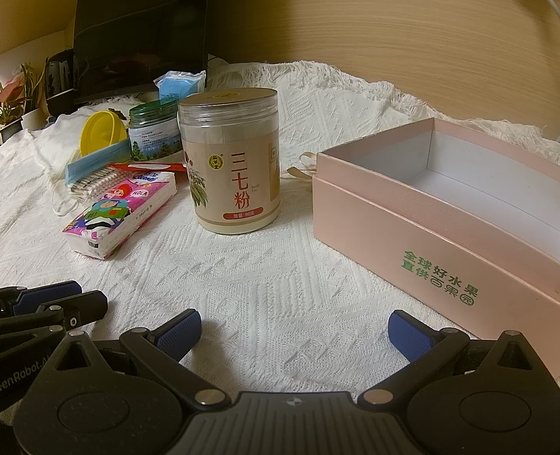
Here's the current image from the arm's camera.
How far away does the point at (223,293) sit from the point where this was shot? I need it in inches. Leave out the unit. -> 6.9
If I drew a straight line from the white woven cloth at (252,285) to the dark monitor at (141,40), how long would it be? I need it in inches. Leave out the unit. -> 20.2
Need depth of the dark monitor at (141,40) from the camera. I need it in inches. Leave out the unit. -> 16.1
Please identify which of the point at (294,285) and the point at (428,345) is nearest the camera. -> point at (428,345)
